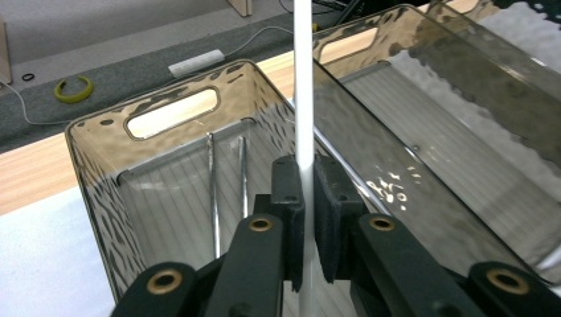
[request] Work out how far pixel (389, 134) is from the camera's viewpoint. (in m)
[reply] Maybe 0.215 m.
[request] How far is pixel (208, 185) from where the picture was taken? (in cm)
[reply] Roughly 26.6 cm from the viewpoint.
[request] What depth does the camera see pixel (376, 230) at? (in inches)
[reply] It's roughly 2.6 in from the lens.
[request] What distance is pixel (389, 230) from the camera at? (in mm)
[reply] That's 66 mm.
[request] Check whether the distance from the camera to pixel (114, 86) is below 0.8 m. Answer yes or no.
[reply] no
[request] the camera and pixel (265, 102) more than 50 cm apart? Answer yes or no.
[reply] no
